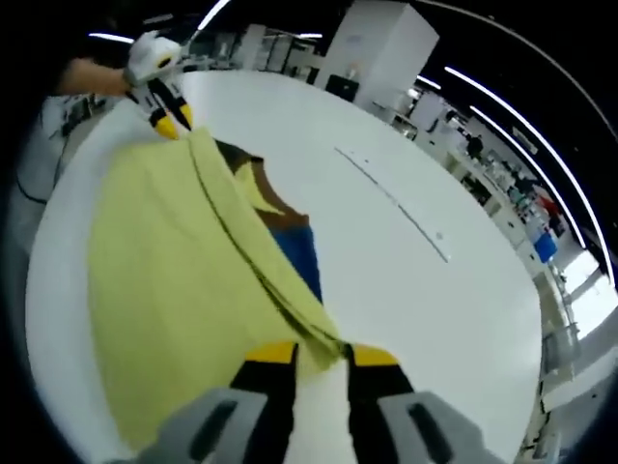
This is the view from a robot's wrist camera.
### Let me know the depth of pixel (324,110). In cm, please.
Depth: 59.9 centimeters.

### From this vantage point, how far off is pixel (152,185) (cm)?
I'd estimate 17.1 centimeters.

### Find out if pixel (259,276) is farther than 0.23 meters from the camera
nope

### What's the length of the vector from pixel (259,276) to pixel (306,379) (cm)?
It comes to 8.5 centimeters.

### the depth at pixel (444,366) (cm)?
The camera is 15.2 centimeters from pixel (444,366).

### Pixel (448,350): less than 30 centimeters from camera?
yep

